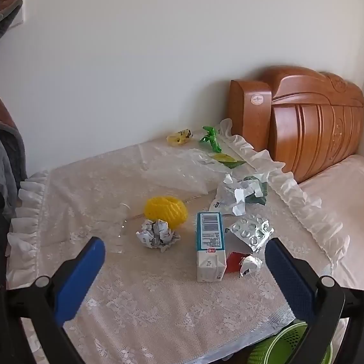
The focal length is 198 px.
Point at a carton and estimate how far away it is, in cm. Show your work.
Position in the image: (210, 246)
Opposite edges: (195, 246), (224, 246)
Apparent size = 224 - 195 = 29 px
Physical size ≈ 4.4 cm
Distance = focal length · physical size / apparent size = 198 · 4.4 / 29 = 30.0 cm
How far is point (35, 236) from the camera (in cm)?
34.4
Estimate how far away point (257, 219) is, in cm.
36.0
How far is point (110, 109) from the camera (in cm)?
52.2
